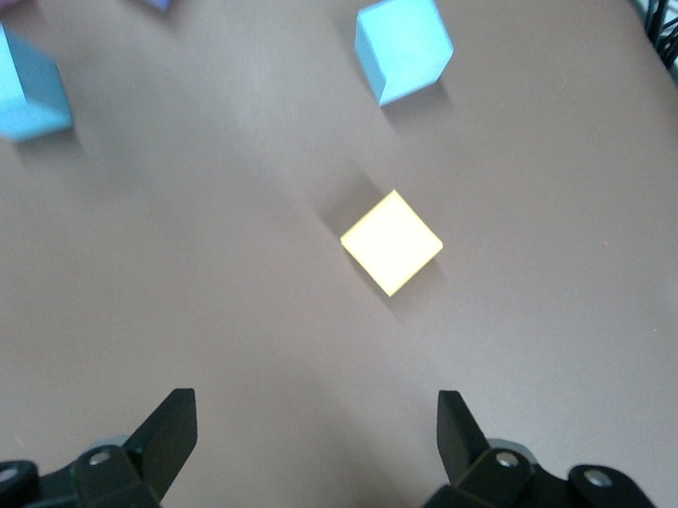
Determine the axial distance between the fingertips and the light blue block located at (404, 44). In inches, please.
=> The along-axis distance from the fingertips to the light blue block located at (404, 44) works out to 7.3 in.
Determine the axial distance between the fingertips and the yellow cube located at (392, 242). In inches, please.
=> The along-axis distance from the fingertips to the yellow cube located at (392, 242) works out to 6.9 in.
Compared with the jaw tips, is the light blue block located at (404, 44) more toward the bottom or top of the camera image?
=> The light blue block located at (404, 44) is nearer the top of the camera image than the jaw tips.
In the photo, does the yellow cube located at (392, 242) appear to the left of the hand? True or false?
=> False.
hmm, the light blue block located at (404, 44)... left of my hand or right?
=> The light blue block located at (404, 44) lies to the gripper's right.
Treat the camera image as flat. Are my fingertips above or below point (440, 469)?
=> The fingertips appear above point (440, 469) in the camera image.
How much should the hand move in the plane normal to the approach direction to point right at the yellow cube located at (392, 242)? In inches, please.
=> To line the gripper up with the yellow cube located at (392, 242) in its own frame, it should move 2.0 in to the right and 2.4 in up.
